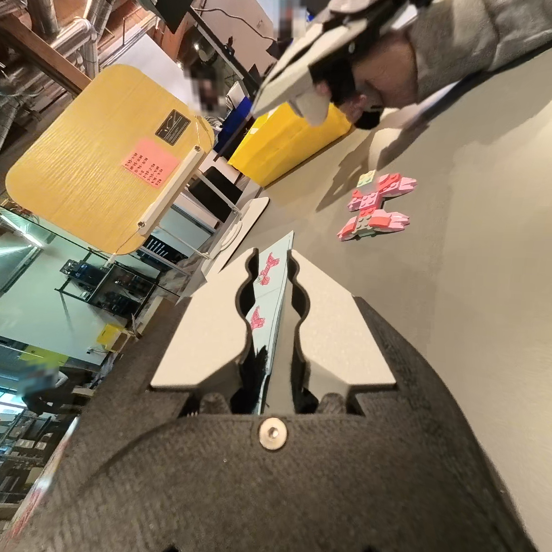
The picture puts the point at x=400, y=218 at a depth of 7.4 in.
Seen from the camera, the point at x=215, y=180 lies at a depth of 115.3 in.
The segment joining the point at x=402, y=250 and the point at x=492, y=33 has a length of 7.7 in.
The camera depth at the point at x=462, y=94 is 8.8 in.
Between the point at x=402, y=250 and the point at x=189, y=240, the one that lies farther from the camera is the point at x=189, y=240.
